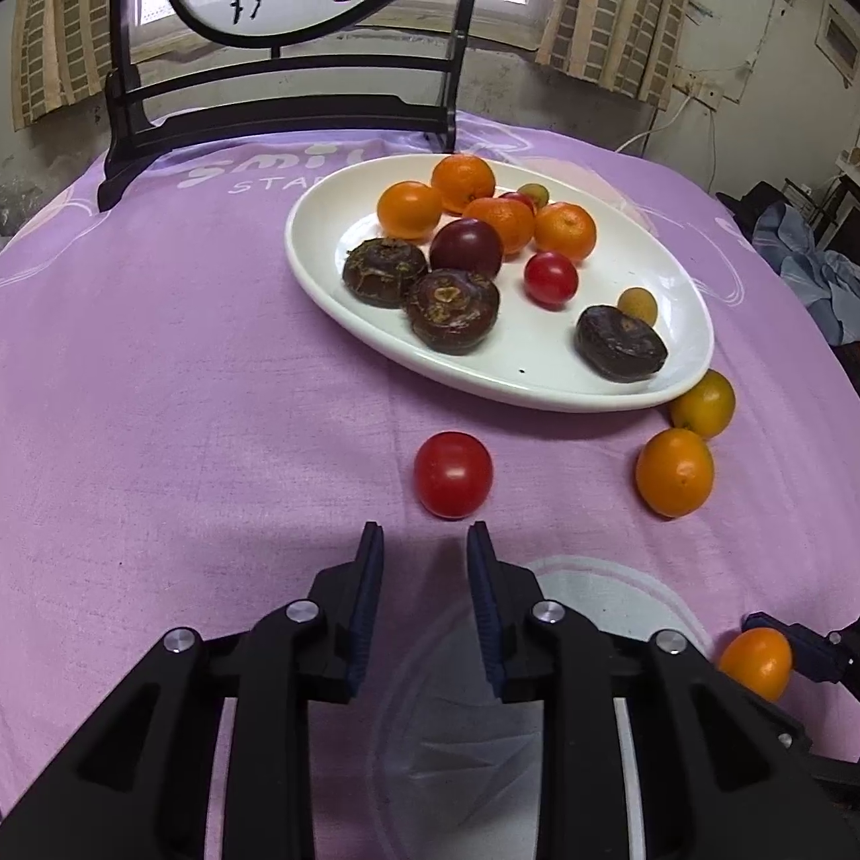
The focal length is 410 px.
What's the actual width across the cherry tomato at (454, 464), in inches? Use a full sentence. A grasp on the cherry tomato at (454, 464) requires a jaw opening of about 1 in.
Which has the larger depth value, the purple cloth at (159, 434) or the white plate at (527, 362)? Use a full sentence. From the camera's viewpoint, the farther of the purple cloth at (159, 434) and the white plate at (527, 362) is the white plate.
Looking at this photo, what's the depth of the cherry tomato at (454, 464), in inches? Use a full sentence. The camera is separated from the cherry tomato at (454, 464) by 5 in.
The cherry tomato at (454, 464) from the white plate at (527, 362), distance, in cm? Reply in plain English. Straight-line distance, the cherry tomato at (454, 464) to the white plate at (527, 362): 8 cm.
